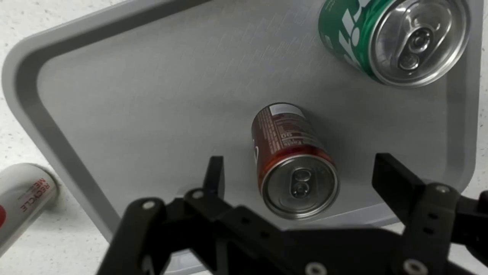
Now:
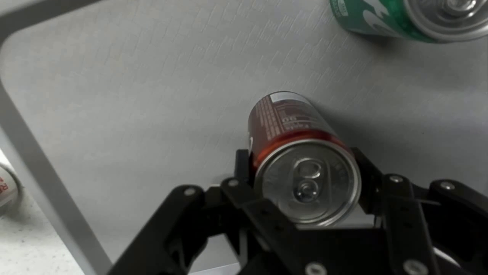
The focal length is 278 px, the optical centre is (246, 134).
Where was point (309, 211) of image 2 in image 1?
[302, 203]
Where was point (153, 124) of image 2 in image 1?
[171, 130]
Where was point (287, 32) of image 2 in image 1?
[283, 54]
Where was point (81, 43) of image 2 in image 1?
[110, 66]
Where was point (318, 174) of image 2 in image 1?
[309, 178]
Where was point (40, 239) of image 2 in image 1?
[75, 227]
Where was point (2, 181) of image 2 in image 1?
[44, 182]
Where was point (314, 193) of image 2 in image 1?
[306, 191]
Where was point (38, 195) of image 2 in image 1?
[76, 191]
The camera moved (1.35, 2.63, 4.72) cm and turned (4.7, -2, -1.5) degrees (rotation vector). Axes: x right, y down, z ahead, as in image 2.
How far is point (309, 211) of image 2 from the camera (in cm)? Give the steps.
In image 1: (302, 203)
Lens distortion: small
Without the rotation = (302, 203) rotated by (-4.7, 2, 1.5) degrees = (311, 230)
Shift in y = 230 − 211 = 19 px
Pixels from centre = 230 − 134 = 96 px
Depth = (focal length × move down − pixels from centre × move ahead) / shift = (278 × 2.63 − 96 × 4.72) / 19 = (731.14 − 453.12) / 19 = 278.02 / 19 = 14.6 cm
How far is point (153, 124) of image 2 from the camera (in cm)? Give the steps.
In image 1: (171, 130)
Lens distortion: small
Without the rotation = (171, 130) rotated by (-4.7, 2, 1.5) degrees = (181, 151)
Shift in x = 181 − 153 = 28 px
Pixels from centre = 181 − 246 = -65 px
Depth = (focal length × move right − pixels from centre × move ahead) / shift = (278 × 1.35 − (-65) × 4.72) / 28 = (375.3 − (-306.8)) / 28 = 682.1 / 28 = 24.4 cm
